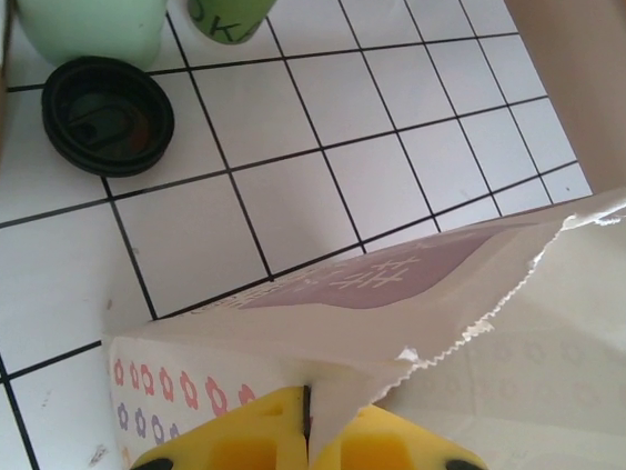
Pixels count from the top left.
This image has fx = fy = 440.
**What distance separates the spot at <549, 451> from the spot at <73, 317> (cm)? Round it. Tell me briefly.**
As the crow flies, the spot at <549, 451> to the spot at <73, 317> is 31 cm.

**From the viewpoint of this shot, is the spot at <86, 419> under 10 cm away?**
No.

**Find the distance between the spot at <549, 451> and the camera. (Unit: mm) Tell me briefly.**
The z-distance from the camera to the spot at <549, 451> is 223 mm.

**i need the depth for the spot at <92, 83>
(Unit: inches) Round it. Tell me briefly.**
The distance from the camera to the spot at <92, 83> is 13 in.

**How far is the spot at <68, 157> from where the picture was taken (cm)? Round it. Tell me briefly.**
The camera sees the spot at <68, 157> at a depth of 30 cm.

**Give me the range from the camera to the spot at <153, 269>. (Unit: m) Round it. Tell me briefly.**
From where the picture was taken, the spot at <153, 269> is about 0.33 m away.

